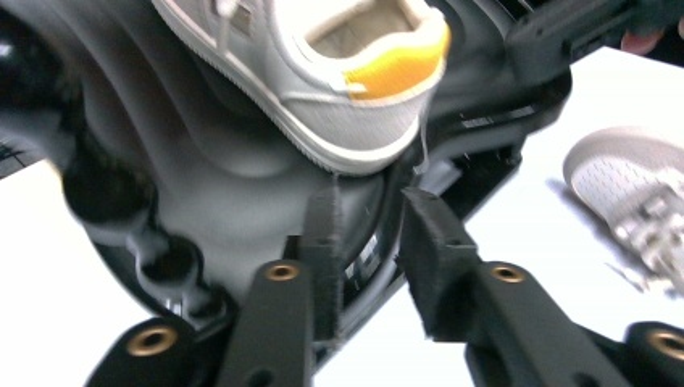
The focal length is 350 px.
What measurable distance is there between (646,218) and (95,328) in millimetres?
372

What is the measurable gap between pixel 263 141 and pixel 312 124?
0.093ft

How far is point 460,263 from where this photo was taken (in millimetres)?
73

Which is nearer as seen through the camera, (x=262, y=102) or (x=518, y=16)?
(x=262, y=102)

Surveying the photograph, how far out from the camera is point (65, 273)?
26.8 centimetres

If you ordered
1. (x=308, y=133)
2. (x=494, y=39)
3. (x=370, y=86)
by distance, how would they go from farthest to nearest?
(x=494, y=39), (x=308, y=133), (x=370, y=86)

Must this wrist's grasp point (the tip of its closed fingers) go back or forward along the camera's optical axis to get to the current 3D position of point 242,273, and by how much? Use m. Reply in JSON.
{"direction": "forward", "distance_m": 0.025}

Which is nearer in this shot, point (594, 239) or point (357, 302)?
point (357, 302)

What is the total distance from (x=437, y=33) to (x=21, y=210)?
375 mm

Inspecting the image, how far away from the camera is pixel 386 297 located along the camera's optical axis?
23.7 centimetres

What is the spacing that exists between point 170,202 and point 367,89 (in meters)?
0.092

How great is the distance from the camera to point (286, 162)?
6.15 inches

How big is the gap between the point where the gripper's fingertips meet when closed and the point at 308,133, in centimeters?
4.9

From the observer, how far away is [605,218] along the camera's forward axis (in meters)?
0.248

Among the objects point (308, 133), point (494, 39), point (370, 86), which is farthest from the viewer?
point (494, 39)

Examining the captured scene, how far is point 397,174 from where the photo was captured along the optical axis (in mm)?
162

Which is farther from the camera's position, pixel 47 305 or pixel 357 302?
pixel 47 305

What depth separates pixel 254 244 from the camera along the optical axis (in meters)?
0.147

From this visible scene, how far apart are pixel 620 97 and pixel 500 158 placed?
0.175 m

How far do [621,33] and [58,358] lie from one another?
35.6 cm

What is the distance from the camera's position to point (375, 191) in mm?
159

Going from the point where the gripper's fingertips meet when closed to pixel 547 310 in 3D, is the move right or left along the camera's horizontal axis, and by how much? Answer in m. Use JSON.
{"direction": "right", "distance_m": 0.025}

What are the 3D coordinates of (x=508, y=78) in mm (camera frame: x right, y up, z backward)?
(102, 71, -213)

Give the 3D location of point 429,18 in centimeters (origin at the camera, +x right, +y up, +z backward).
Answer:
(3.4, 6.8, -13.5)

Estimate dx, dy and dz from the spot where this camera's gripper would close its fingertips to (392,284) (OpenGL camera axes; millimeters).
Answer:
(25, -54, -123)

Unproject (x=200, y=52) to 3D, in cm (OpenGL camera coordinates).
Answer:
(-5.9, 5.9, -14.6)

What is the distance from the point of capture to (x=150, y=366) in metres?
0.049
